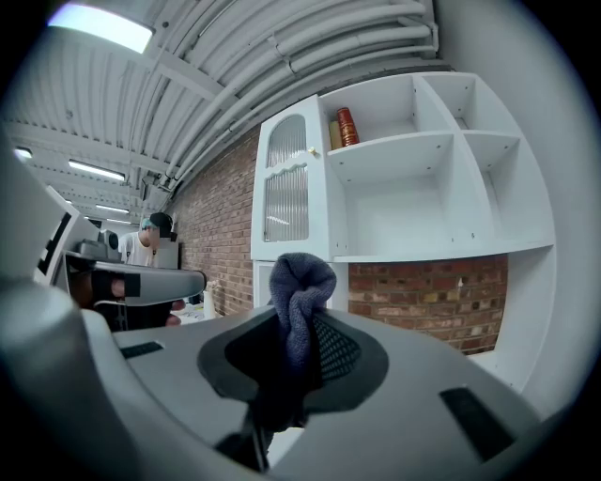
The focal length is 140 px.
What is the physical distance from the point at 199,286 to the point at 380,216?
596 mm

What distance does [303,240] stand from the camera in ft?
1.302

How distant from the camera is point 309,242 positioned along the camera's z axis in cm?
38.3

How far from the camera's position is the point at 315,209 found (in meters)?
0.382

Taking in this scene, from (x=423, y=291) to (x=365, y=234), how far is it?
346 millimetres

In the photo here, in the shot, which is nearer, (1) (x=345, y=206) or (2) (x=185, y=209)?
(1) (x=345, y=206)

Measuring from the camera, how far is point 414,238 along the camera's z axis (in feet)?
1.459

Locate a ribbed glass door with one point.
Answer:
(286, 193)

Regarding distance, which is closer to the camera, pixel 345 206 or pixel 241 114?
pixel 345 206

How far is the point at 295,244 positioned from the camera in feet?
1.329

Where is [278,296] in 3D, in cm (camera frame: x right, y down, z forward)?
(-1.4, 4.1, 9.4)

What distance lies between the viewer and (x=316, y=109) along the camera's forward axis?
418 mm

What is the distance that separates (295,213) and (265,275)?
26.1 centimetres

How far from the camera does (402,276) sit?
0.503 m

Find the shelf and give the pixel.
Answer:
[428,142]

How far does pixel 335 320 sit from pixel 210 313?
1.294 meters

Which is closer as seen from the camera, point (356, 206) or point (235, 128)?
point (356, 206)

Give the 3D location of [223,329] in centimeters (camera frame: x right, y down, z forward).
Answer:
(-4.0, 4.9, 6.2)

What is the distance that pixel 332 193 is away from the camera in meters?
0.411

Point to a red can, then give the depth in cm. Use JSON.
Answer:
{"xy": [347, 127], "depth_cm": 44.1}
